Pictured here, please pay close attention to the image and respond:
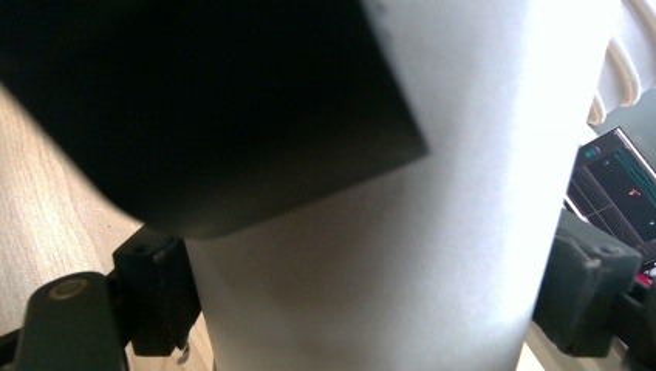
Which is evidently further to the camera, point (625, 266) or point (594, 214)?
point (594, 214)

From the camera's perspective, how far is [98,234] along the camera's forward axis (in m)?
0.144

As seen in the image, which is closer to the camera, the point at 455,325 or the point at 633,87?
the point at 455,325

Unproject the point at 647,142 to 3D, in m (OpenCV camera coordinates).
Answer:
(1.936, -0.255, 2.019)

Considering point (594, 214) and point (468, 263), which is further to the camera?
point (594, 214)

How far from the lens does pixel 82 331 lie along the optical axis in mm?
53

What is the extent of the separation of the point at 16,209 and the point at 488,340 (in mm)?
163

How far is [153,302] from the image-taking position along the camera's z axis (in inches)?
2.58

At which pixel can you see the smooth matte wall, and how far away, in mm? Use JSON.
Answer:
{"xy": [432, 232], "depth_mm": 48}

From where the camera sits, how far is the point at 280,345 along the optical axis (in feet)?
0.197

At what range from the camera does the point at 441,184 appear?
45 millimetres

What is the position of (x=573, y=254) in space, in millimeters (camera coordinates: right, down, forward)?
(50, 14, 67)

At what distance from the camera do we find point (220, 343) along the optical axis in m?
0.070

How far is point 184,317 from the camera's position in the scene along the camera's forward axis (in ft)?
0.239

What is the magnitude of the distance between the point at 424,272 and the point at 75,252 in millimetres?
141

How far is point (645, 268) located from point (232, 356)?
213.9 cm

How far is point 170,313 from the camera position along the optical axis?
0.223 ft

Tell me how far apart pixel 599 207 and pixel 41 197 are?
202.1cm
